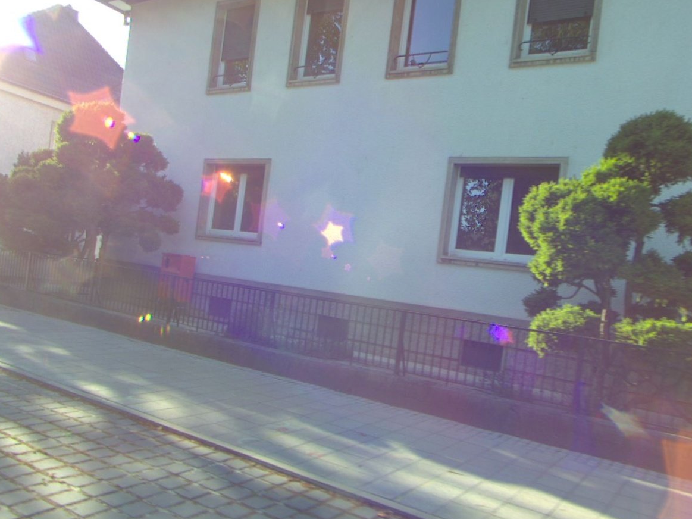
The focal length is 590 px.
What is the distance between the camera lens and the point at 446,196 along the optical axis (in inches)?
390

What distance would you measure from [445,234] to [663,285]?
15.5 feet

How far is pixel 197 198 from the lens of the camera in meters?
13.7

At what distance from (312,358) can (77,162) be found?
20.4ft

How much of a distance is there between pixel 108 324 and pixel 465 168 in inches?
256

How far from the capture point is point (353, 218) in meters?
11.1

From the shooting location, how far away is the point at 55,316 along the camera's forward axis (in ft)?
36.1

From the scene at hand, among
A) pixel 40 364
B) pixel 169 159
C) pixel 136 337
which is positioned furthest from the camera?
pixel 169 159

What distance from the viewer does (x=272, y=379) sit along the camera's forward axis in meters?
7.59

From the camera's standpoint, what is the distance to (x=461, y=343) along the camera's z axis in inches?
375

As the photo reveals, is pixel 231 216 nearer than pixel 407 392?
No

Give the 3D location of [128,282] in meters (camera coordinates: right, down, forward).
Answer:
(-5.21, 0.56, 14.59)

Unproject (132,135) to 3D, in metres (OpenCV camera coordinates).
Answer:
(-4.36, -2.43, 12.62)

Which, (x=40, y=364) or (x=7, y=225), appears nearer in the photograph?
(x=40, y=364)

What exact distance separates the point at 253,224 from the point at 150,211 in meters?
2.47

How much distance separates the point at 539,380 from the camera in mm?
8559

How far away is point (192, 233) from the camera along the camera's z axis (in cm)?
1367

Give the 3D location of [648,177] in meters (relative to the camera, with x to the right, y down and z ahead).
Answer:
(3.31, -0.87, 6.25)

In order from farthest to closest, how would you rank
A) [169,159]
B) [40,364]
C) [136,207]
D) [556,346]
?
[169,159] → [136,207] → [40,364] → [556,346]

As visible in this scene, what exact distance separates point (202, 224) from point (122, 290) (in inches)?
115

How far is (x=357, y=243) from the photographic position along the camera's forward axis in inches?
432

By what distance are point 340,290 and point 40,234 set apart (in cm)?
569

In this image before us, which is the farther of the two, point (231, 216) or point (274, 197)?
point (231, 216)
